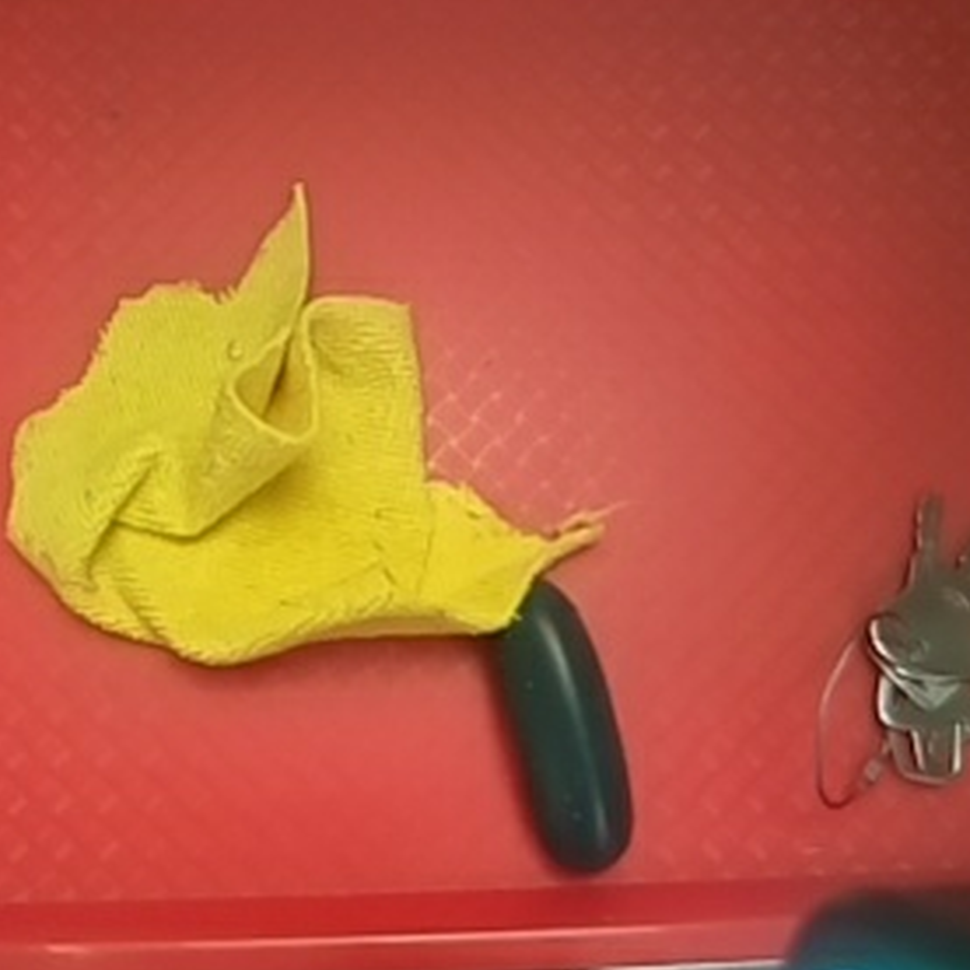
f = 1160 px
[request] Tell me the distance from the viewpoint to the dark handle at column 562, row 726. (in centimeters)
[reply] 28.3 centimeters
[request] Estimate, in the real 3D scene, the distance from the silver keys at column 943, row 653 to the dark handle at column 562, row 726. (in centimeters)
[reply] 10.1 centimeters
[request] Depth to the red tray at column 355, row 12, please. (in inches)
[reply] 12.3 inches
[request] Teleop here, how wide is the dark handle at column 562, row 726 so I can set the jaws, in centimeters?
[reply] 2.6 centimeters
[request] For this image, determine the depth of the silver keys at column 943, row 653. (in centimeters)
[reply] 28.9 centimeters
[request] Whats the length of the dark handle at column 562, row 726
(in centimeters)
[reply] 7.2 centimeters
